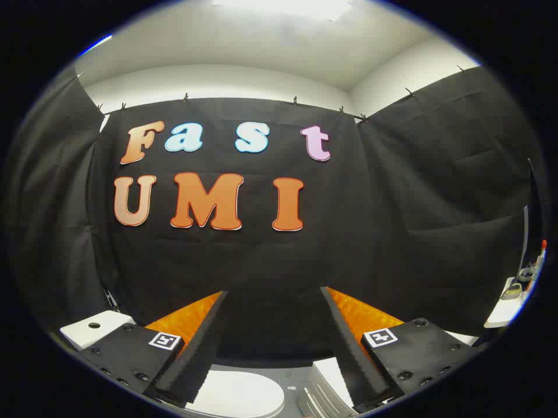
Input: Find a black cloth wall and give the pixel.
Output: (421,203)
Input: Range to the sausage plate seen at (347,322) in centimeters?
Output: Sausage plate not found.
